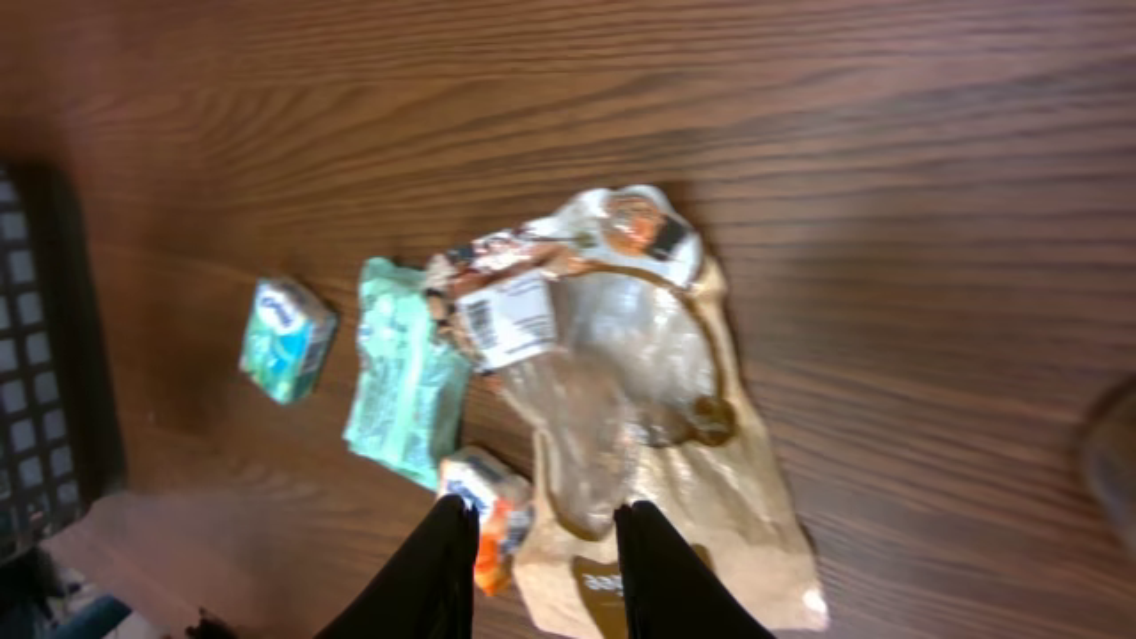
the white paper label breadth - 43 millimetres
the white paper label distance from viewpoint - 275 millimetres
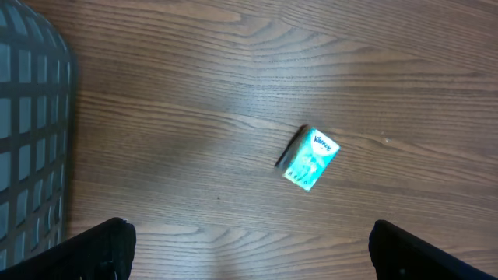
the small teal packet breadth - 73 millimetres
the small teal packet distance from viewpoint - 324 millimetres
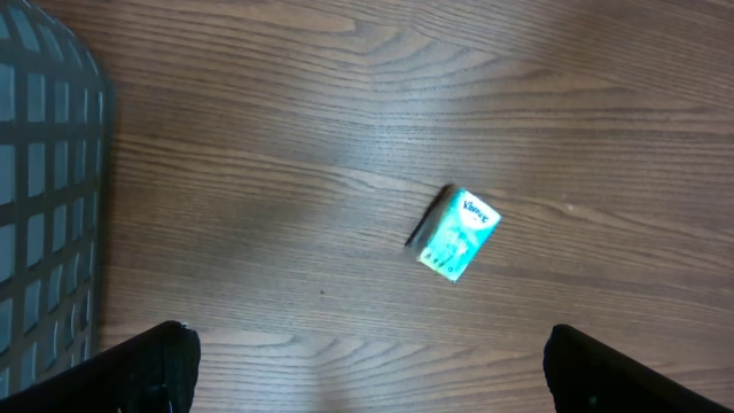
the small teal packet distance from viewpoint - 324 millimetres
